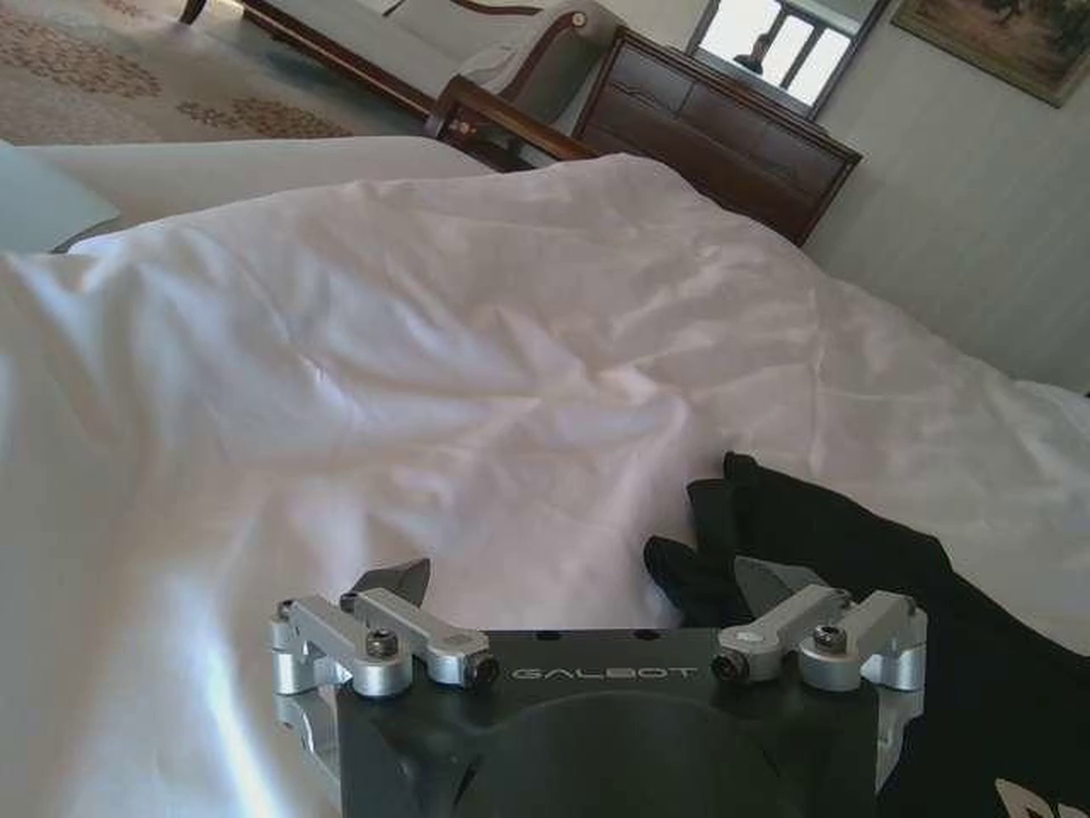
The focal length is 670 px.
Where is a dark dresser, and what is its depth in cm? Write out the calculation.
Pixel: (755, 157)
Edges: (598, 82), (835, 192)
Span in the image = sqrt((835 - 598)**2 + (192 - 82)**2) = 261 px
Real span ~ 110.4 cm
Depth = focal length * real span / span in the image = 670 * 110.4 / 261 = 283.4 cm
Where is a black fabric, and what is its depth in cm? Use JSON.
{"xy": [1009, 694], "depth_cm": 40.9}
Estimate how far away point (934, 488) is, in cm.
64.0
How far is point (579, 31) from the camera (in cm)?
259.7
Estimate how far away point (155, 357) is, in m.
0.304
